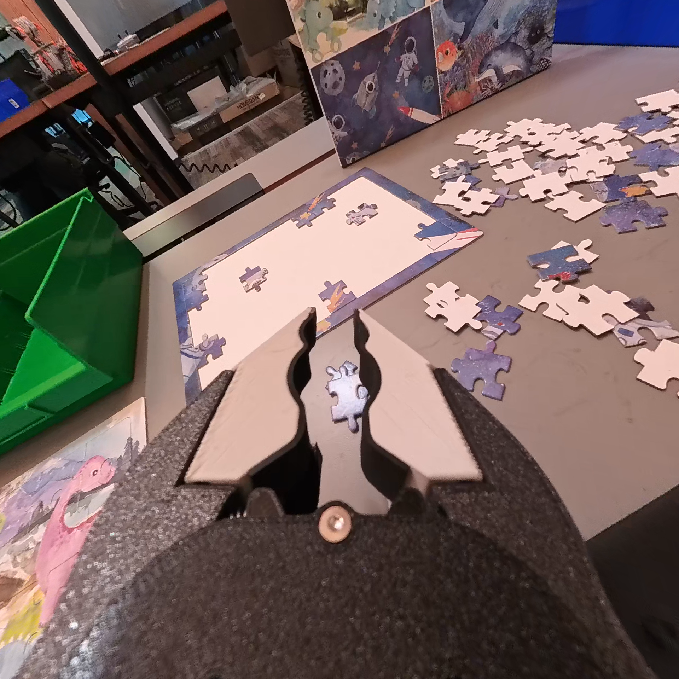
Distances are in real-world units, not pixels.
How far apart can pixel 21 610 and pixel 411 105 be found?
1.985 feet

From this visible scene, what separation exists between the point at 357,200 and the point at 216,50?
145.1 centimetres

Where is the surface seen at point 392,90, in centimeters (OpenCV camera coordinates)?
(6.6, -31.5, 36.0)

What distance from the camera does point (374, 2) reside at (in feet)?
1.019

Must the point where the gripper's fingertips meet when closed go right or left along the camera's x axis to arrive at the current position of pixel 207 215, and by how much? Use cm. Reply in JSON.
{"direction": "left", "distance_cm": 21.4}

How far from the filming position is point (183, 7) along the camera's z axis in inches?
101.50

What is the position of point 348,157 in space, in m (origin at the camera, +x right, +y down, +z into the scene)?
(0.013, -0.254, 0.398)

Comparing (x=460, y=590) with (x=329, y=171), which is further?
(x=329, y=171)

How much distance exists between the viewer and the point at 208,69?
3.289 meters

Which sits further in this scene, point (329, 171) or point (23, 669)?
point (329, 171)

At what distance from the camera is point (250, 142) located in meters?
2.773

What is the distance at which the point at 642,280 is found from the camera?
0.184 m

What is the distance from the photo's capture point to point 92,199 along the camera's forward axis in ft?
1.243

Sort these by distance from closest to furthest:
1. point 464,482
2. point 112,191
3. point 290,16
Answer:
point 464,482, point 290,16, point 112,191

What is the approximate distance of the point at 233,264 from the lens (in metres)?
0.355

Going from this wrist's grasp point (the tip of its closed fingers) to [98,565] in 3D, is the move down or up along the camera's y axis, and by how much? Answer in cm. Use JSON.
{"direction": "down", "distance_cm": 5.4}

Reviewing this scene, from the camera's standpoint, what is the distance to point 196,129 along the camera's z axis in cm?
308.8

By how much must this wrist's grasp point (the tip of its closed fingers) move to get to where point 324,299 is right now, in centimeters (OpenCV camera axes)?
(-1.4, -2.3, 11.6)

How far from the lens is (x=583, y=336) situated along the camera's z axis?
6.98 inches

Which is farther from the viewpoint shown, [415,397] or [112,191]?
[112,191]

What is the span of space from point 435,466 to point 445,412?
1.8 centimetres

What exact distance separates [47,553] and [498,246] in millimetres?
418

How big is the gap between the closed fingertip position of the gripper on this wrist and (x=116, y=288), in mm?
325

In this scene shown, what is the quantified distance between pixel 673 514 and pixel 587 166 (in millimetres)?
273

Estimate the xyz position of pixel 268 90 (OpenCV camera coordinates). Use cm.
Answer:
(-77.1, -270.4, 309.6)

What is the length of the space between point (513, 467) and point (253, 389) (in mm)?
71

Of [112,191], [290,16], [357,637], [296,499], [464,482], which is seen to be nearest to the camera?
[357,637]
